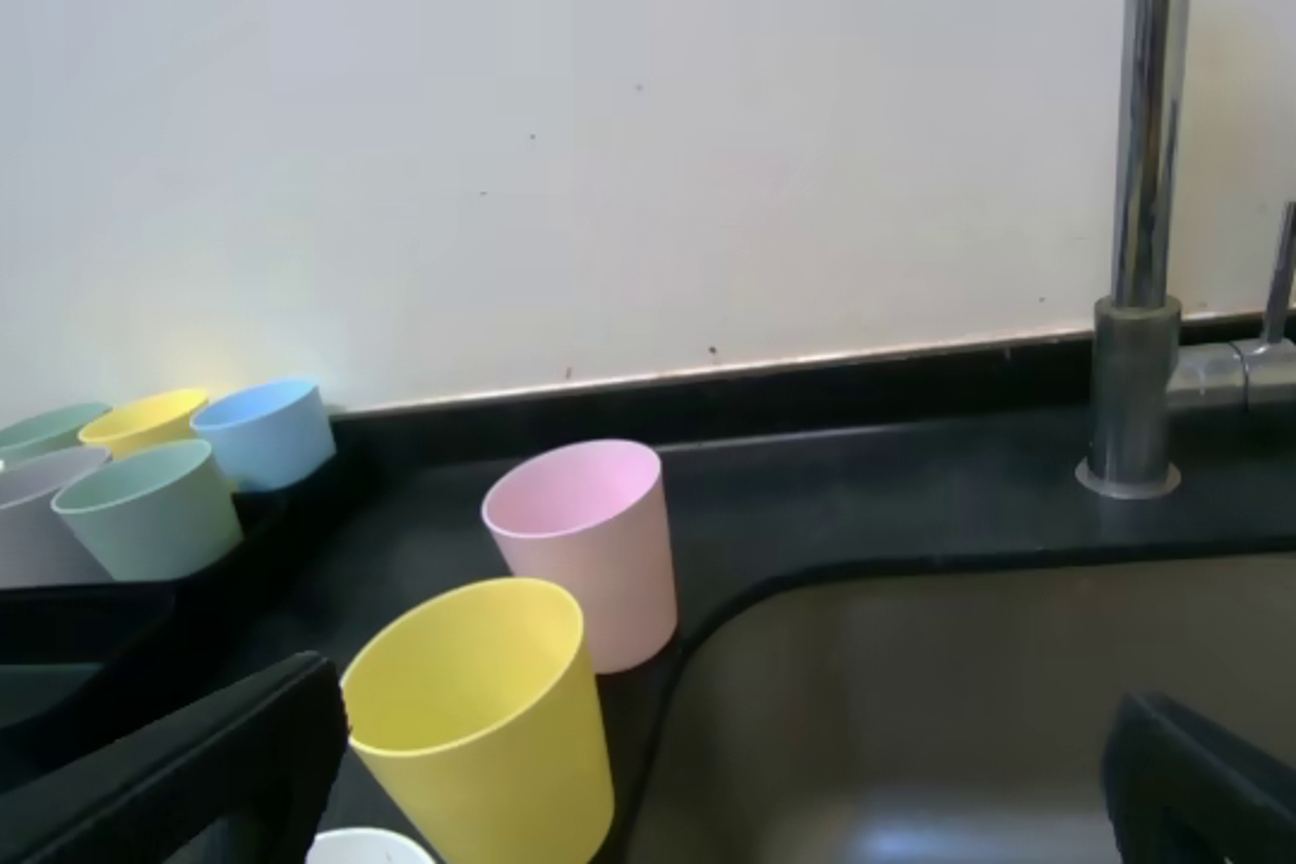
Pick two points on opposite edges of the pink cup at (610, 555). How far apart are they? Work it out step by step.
Actual size ≈ 6.7 cm
Endpoints: (509, 569), (671, 548)
Size in pixels = √((671 - 509)² + (569 - 548)²) = 163 px
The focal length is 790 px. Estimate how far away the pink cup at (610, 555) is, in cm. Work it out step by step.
Depth = focal length × actual size / size in pixels = 790 × 6.7 / 163 = 32.5 cm
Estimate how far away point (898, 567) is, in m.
0.379
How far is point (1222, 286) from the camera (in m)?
0.460
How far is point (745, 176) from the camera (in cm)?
46.1
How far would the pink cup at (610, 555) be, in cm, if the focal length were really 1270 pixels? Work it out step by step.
Depth = focal length × actual size / size in pixels = 1270 × 6.7 / 163 = 52.2 cm
